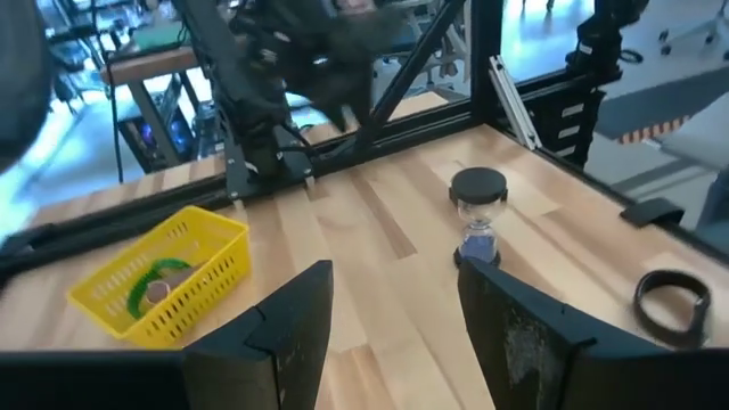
**If you listed the objects in the order a Hebrew reader scans a line, which comes first, the hourglass at (478,216) or the black watch at (672,306)?
(A) the black watch
(B) the hourglass**
(A)

**Would you need to add to the black watch at (672,306)'s x-coordinate to reach the centre's x?
(A) yes
(B) no**
(B)

